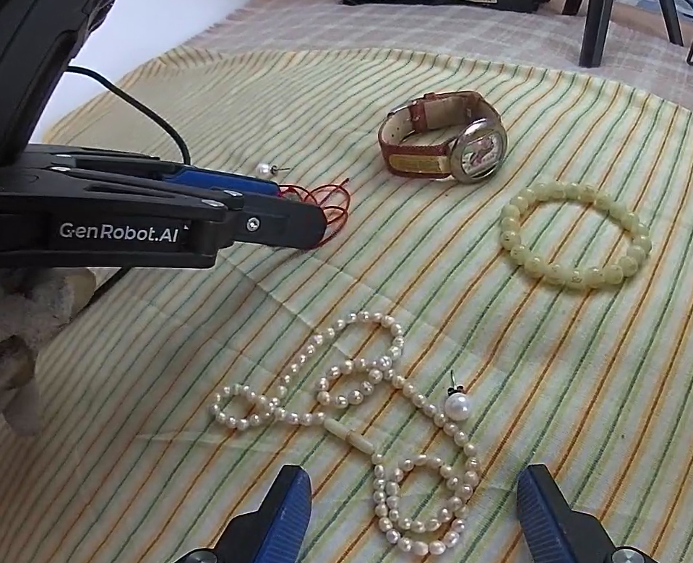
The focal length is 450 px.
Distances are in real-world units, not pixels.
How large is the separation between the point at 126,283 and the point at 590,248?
0.213 metres

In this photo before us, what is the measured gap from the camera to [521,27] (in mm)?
313

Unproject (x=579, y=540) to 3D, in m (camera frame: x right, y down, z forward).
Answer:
(0.045, 0.050, 0.068)

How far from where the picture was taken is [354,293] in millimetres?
163

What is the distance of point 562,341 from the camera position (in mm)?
130

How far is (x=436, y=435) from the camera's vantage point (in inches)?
4.80

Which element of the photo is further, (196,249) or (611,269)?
(611,269)

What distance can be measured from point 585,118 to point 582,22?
0.204 meters

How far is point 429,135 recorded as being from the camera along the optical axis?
22.0 centimetres

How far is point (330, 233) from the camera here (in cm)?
18.7

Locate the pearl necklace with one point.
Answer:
(380,427)

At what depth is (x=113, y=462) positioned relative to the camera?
147 millimetres

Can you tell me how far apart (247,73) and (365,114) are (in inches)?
6.34

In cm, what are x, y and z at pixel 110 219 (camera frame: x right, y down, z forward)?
(-6.0, -1.8, 10.1)

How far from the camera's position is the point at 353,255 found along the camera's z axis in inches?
6.93

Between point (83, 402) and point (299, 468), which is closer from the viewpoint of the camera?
point (299, 468)

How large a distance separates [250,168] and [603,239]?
7.19 inches

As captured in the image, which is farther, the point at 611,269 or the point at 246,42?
the point at 246,42
